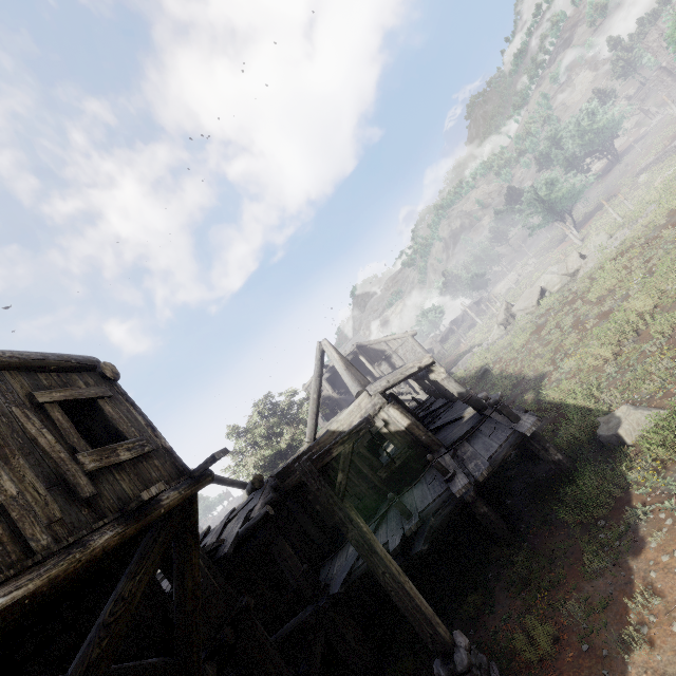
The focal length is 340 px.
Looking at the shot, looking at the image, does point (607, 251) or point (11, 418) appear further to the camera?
point (607, 251)

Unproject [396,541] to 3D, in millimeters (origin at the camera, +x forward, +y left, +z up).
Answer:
(8328, -1444, -5010)

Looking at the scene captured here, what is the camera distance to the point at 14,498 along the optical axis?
3588mm

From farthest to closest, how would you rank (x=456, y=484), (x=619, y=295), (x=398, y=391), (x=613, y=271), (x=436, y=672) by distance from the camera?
(x=398, y=391) → (x=613, y=271) → (x=619, y=295) → (x=456, y=484) → (x=436, y=672)

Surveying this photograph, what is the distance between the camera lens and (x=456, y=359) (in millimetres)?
46656

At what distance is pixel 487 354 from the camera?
22516mm

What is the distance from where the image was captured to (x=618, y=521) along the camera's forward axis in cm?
630

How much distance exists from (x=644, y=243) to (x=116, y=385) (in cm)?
2142

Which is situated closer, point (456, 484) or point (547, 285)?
point (456, 484)

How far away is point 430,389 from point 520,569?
12.8 m

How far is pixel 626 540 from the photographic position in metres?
5.85

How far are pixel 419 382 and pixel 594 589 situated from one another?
14.3 meters

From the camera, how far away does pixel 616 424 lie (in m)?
8.15

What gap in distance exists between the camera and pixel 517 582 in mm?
7000

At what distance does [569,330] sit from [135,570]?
59.1 feet

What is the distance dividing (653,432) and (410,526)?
5.53 m

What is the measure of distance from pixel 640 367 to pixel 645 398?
179cm

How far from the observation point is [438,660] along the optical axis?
199 inches

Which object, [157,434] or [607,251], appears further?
[607,251]

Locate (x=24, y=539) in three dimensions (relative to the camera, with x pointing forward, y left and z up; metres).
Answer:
(3.39, 3.15, -2.02)

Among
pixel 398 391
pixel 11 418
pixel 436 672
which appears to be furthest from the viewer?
pixel 398 391

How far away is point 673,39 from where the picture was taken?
33594mm

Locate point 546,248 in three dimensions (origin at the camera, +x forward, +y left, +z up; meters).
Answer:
(65.75, -40.58, 17.36)
